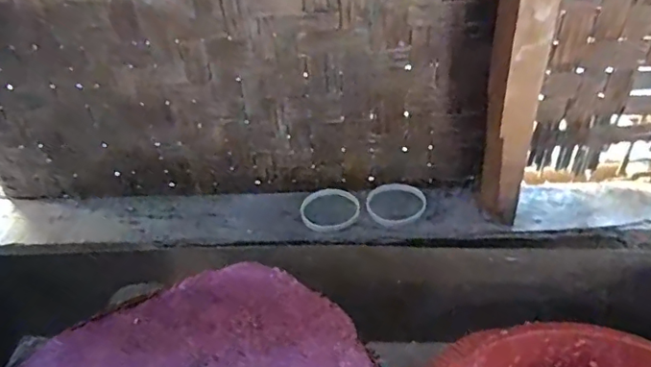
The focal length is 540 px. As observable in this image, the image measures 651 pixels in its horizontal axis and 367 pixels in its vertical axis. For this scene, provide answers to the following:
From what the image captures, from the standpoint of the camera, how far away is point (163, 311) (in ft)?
1.898

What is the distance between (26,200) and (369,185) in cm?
60.0

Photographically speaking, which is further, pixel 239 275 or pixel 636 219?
pixel 636 219

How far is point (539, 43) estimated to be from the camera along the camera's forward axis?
0.584m

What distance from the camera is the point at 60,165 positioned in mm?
893

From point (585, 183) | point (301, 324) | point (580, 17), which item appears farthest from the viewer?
point (585, 183)

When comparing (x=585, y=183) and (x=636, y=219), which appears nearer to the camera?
(x=636, y=219)

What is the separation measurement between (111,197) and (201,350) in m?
0.458

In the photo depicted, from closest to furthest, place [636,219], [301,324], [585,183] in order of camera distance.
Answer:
[301,324] < [636,219] < [585,183]

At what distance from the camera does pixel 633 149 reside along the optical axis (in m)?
0.815

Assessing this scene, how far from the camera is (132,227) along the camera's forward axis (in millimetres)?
870

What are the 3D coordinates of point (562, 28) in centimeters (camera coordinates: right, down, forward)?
(30.0, -19.6, 68.0)

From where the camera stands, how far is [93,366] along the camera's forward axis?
532mm

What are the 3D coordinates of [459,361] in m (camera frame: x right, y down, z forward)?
(0.146, 0.195, 0.587)

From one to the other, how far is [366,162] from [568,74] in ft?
1.018

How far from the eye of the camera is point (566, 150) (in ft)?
2.684

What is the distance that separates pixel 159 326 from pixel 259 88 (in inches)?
13.80

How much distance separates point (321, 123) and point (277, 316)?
0.330 metres

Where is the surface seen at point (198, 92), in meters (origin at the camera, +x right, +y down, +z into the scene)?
(-0.180, -0.128, 0.758)

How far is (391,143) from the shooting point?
80.9 cm

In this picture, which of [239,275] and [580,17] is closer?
[239,275]

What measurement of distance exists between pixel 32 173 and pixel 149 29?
0.388 metres

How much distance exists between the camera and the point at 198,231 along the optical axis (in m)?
0.845
